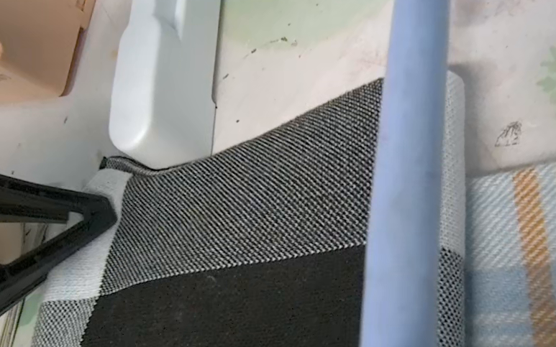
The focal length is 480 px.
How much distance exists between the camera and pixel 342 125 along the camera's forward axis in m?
0.227

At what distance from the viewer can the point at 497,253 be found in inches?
6.63

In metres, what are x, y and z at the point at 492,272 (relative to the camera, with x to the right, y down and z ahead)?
(0.080, 0.034, 0.167)

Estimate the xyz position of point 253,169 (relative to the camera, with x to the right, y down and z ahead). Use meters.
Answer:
(-0.010, 0.000, 0.249)

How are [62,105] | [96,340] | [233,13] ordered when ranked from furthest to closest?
[62,105], [233,13], [96,340]

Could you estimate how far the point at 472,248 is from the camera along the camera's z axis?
175 millimetres

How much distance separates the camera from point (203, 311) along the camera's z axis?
231 mm

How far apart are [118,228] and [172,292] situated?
6.4 cm

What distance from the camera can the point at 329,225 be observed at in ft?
0.680

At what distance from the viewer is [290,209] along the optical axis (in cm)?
22.4

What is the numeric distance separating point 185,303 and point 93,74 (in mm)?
215

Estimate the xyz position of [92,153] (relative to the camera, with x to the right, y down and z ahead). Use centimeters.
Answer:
(-12.0, -0.8, 36.5)

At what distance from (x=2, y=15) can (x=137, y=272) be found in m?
0.198

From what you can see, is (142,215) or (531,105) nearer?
(531,105)

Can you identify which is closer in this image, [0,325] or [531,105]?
[531,105]

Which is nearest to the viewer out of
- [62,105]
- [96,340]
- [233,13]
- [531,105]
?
[531,105]

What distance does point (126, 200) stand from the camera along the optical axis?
30.0cm

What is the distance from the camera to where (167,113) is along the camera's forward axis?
0.282m

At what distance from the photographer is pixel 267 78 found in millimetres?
302

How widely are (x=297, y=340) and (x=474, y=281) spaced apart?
7.4 centimetres

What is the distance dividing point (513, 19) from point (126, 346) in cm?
24.0

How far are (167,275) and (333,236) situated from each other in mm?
98

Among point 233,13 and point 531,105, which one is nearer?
point 531,105
